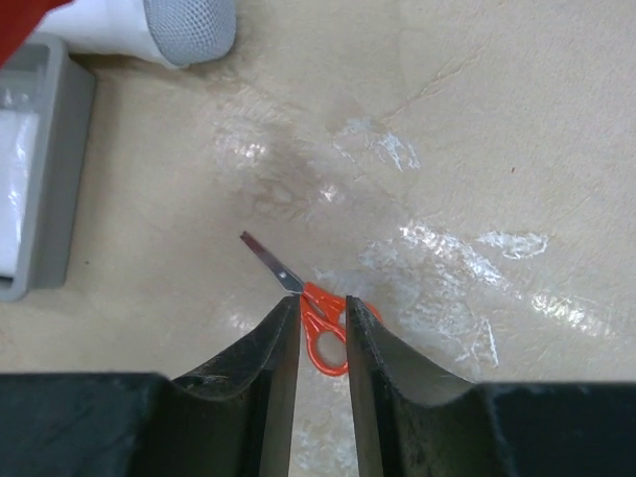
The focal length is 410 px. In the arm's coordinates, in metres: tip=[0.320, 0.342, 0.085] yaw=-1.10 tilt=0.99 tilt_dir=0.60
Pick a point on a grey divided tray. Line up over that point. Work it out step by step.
Grey divided tray: pixel (67, 86)
Spot straight below the gripper: (346, 304)
Gap right in the picture: about -0.148 m
Gap up in the picture: about 0.118 m
Picture right, in the arm's axes = (cos(yaw), sin(yaw)) = (cos(-1.10), sin(-1.10)) = (0.454, -0.891)
Picture up, in the arm's axes = (-sin(yaw), cos(yaw)) = (0.891, 0.454)
Move = gap right * picture right + gap up * picture up = -0.148 * (0.454, -0.891) + 0.118 * (0.891, 0.454) = (0.038, 0.185) m
Target = tip + move = (0.320, 0.342) + (0.038, 0.185) = (0.358, 0.527) m
Length of the move = sqrt(0.038^2 + 0.185^2) = 0.189 m
Lined up before the move (within 0.02 m)? 0.189 >= 0.02, so no
